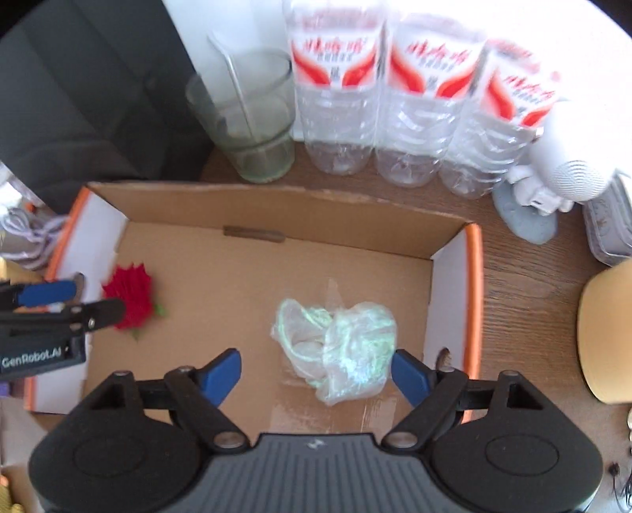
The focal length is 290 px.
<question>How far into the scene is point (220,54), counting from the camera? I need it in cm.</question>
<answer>18.7 centimetres</answer>
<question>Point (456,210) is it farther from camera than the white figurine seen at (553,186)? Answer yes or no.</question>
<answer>Yes</answer>
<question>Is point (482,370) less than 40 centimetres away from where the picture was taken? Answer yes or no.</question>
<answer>Yes</answer>
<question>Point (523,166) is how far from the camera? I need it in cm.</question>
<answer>19.8 centimetres</answer>
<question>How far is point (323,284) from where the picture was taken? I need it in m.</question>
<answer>0.230 metres</answer>
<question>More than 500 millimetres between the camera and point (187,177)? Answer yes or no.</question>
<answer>No</answer>
